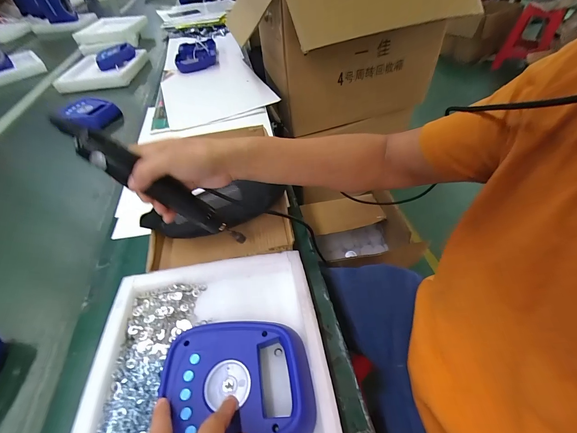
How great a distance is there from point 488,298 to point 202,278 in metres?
0.403

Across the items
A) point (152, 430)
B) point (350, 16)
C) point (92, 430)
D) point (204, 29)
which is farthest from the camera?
point (204, 29)

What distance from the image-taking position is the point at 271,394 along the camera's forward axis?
0.334 metres

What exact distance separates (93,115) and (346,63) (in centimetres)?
89.3

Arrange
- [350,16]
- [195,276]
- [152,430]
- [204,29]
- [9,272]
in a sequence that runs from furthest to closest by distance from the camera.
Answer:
[204,29] > [350,16] > [9,272] > [195,276] > [152,430]

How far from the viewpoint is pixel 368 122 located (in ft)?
3.975

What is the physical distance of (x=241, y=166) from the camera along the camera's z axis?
36.1 cm

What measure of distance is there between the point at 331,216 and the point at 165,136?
2.042 ft

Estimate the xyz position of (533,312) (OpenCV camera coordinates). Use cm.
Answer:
(24.7, 9.6, 26.8)

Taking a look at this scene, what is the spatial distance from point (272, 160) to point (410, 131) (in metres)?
0.208

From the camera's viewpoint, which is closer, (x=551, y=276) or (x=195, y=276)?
(x=551, y=276)

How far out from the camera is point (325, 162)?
40.4cm

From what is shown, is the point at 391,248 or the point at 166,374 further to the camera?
the point at 391,248

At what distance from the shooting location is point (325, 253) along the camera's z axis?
1.153m

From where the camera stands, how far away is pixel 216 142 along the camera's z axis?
324 millimetres

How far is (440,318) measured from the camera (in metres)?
0.429

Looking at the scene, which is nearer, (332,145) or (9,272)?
(332,145)

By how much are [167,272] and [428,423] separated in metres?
0.452

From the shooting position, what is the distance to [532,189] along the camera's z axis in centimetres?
26.5

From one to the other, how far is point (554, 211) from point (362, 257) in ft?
1.706

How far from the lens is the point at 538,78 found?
0.837 ft

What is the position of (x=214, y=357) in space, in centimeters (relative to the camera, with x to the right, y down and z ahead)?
(-9.1, 17.4, 32.8)

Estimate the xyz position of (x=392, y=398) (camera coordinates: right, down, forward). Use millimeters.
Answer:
(186, 325, 474)
